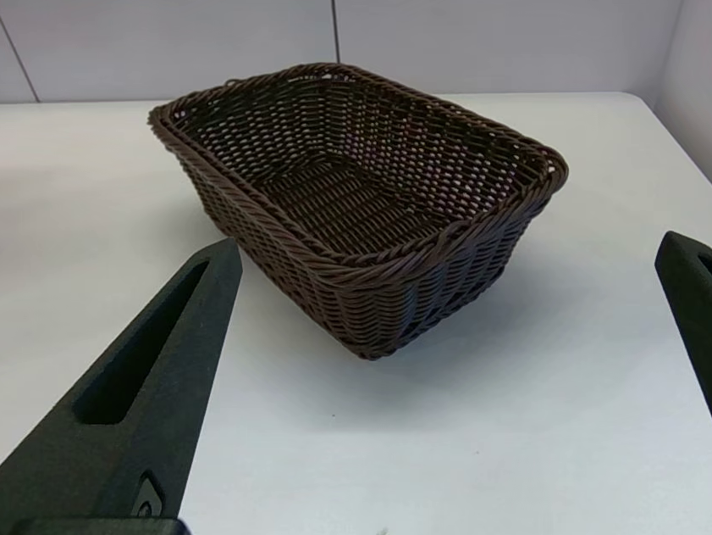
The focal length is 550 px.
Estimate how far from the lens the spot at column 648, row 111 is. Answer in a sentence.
The spot at column 648, row 111 sits about 62.5 cm away.
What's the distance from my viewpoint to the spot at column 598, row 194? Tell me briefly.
Around 49.0 cm.
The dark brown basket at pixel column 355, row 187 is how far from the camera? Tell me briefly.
50.4 cm or so.
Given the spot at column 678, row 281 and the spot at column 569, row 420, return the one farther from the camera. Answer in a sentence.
I'd go with the spot at column 569, row 420.
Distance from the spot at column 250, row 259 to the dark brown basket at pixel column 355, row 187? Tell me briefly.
Somewhere around 11.9 cm.
